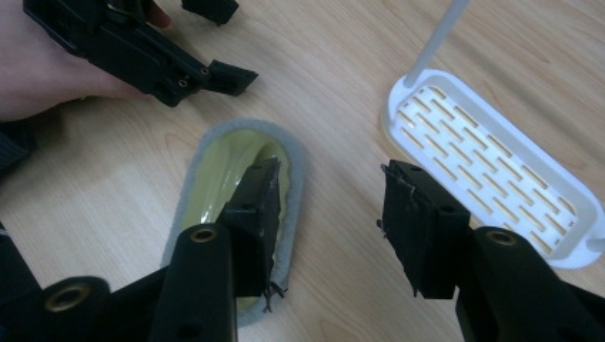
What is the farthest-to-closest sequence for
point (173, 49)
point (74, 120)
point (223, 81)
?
point (74, 120) → point (223, 81) → point (173, 49)

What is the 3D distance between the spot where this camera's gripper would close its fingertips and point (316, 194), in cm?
11.5

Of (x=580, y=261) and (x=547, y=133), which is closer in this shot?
(x=580, y=261)

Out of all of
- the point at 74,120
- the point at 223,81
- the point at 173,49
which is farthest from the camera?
the point at 74,120

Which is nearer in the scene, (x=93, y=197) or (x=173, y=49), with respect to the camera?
(x=173, y=49)

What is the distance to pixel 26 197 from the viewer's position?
0.22 m

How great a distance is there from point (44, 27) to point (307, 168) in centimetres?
17.3

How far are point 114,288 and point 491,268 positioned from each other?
0.23 m

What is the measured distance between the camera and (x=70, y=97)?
196mm

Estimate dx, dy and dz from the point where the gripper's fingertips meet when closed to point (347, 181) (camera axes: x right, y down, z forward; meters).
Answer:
(0.025, 0.002, 0.118)

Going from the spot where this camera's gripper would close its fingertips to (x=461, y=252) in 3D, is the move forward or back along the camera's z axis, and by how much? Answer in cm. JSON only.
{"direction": "back", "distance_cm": 3.7}

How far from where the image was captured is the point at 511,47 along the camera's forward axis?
0.879 ft

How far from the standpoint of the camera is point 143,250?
8.44 inches

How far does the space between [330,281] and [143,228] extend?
13.6 centimetres

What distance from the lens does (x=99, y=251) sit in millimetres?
214

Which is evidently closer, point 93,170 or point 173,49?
point 173,49

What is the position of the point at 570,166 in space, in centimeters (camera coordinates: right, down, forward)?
(20.6, -0.4, 23.7)

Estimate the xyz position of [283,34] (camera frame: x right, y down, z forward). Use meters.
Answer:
(-0.016, -0.118, 0.268)

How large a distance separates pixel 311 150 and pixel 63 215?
185mm

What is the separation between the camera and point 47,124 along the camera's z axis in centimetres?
24.1

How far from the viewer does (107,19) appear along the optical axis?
168 millimetres

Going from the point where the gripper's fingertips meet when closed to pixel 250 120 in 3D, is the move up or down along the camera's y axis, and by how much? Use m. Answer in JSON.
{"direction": "up", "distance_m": 0.042}

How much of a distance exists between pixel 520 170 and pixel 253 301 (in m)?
0.20

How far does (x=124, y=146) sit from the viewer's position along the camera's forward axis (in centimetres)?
23.6

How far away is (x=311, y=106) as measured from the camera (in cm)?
24.8

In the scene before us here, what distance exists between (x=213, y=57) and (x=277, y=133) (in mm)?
100

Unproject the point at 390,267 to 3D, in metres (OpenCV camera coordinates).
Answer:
(0.061, 0.067, 0.213)
